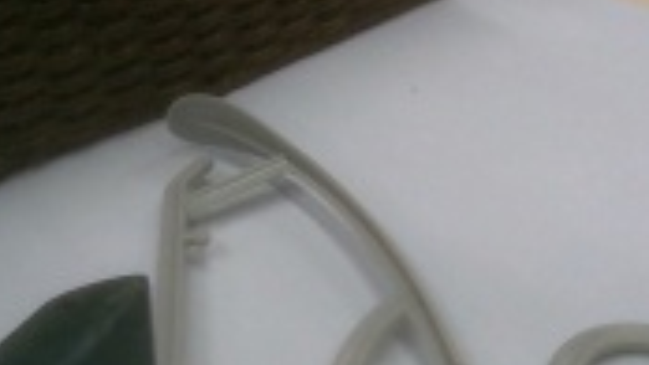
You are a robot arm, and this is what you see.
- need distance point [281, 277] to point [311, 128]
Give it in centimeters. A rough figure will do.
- 11 centimeters
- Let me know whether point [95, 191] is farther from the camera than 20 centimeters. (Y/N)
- Y
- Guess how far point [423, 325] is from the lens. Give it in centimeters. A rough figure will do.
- 28 centimeters
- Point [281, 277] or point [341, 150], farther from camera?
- point [341, 150]
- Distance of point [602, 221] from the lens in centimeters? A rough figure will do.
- 33 centimeters
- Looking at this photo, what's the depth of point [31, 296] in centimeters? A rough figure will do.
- 32 centimeters
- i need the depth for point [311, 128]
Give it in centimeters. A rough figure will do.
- 41 centimeters
